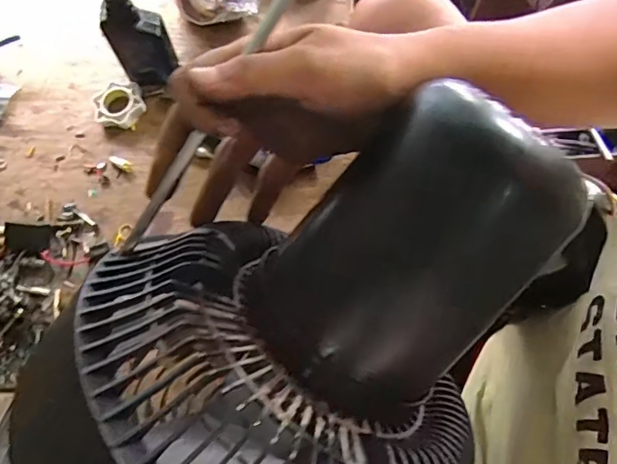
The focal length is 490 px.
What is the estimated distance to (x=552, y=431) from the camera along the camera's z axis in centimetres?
32.6

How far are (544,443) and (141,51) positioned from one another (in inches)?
19.55

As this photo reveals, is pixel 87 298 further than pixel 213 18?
No

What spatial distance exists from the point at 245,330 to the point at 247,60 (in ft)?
0.406

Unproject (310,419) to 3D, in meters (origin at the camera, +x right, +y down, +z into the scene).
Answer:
(0.001, 0.080, 0.209)

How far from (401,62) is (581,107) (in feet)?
0.518

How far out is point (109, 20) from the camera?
0.464 metres

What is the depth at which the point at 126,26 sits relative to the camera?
0.474m

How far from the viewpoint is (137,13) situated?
474 millimetres

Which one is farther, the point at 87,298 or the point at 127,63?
the point at 127,63

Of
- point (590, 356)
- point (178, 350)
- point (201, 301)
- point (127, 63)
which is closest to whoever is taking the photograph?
point (178, 350)

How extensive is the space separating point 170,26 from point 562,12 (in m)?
0.434

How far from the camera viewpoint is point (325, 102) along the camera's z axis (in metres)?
0.230

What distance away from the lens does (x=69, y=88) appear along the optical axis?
0.546 metres

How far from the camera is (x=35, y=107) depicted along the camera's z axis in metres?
0.540

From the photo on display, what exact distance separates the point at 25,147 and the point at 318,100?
42.3 centimetres

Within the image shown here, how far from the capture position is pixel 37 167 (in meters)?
0.510

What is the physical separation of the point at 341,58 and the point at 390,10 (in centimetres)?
30.6

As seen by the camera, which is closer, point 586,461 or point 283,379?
point 283,379

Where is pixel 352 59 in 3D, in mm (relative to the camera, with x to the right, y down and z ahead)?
(20, -79, 223)

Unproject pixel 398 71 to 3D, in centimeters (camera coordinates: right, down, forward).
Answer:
(4.2, -7.6, 23.1)

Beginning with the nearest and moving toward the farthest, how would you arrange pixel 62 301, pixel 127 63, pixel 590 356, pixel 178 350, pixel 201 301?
pixel 178 350 → pixel 201 301 → pixel 590 356 → pixel 62 301 → pixel 127 63

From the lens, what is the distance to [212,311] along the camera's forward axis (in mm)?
231
